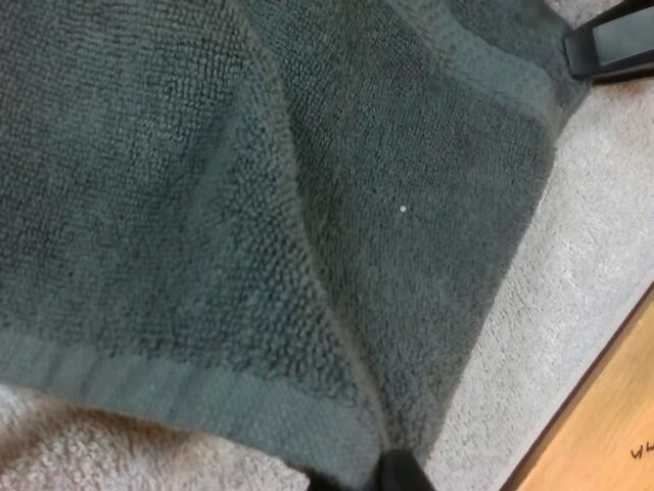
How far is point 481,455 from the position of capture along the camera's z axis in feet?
0.849

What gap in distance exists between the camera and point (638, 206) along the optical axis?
0.326m

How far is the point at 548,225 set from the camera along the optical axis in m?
0.290

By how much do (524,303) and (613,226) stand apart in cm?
7.5

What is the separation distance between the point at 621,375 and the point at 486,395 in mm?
89

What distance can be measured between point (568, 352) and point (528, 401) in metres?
0.034

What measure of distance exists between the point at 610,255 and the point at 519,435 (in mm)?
105

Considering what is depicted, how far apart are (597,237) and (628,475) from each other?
11.7cm

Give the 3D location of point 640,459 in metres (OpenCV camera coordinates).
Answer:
(0.150, 0.101, 0.311)

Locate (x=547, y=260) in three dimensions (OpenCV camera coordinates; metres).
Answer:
(0.096, 0.002, 0.288)

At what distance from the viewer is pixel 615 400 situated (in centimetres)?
30.4

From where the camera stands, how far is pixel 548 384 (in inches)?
11.10

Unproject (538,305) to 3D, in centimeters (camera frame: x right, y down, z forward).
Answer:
(9.0, 2.3, 28.2)

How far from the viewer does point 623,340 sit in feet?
1.023

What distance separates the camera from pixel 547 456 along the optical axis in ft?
0.908

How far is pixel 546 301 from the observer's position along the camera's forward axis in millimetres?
286

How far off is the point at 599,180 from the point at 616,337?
3.07 inches

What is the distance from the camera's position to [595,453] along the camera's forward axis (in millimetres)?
293
